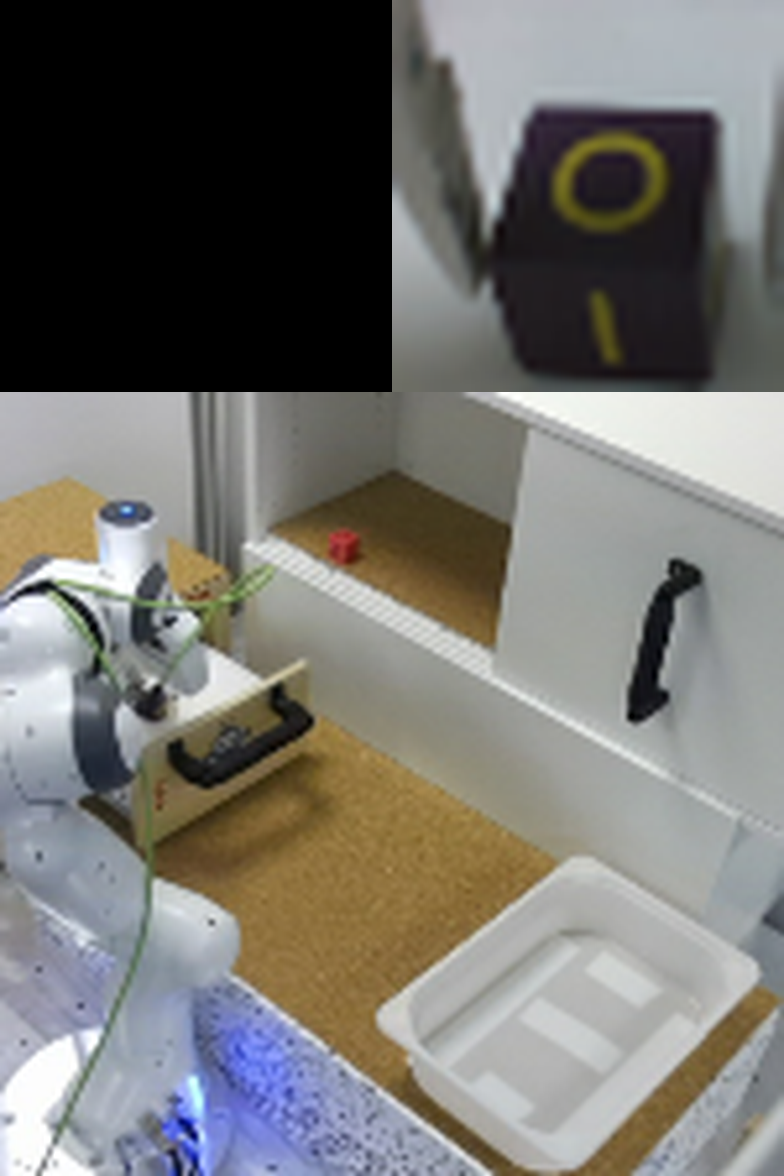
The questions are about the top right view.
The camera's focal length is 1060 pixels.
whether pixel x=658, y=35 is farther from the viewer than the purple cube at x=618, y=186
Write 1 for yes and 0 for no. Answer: 1
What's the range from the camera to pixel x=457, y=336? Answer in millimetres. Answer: 197
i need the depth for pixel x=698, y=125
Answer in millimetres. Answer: 195
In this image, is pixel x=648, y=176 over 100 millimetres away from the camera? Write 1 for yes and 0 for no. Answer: 1
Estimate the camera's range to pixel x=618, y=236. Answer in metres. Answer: 0.183
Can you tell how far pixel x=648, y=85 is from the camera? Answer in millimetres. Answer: 226
